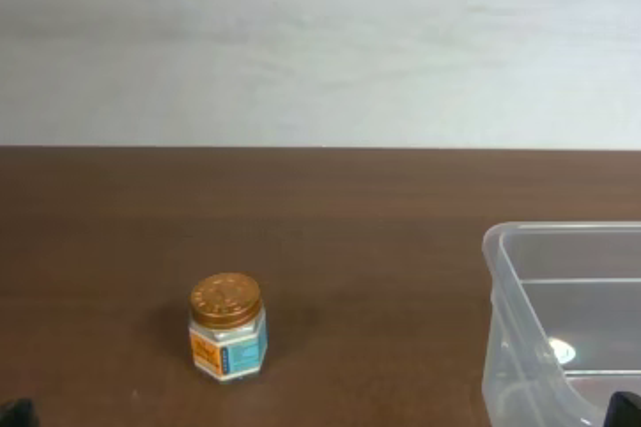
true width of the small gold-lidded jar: 1.7 in.
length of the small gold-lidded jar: 2.4 in.
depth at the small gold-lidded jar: 12.5 in.
